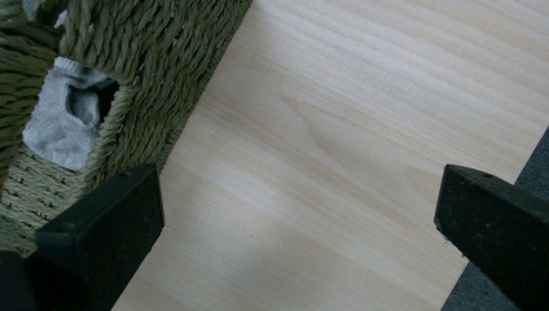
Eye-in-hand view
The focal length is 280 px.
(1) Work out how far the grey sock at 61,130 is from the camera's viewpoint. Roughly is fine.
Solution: 16 cm.
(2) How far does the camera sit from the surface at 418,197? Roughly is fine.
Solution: 17 cm.
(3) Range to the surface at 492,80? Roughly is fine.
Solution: 16 cm.
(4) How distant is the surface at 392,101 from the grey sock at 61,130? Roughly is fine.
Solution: 20 cm.
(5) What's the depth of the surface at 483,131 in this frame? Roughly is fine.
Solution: 17 cm.
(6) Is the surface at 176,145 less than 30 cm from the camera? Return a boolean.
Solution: True
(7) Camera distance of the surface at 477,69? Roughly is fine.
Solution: 17 cm.
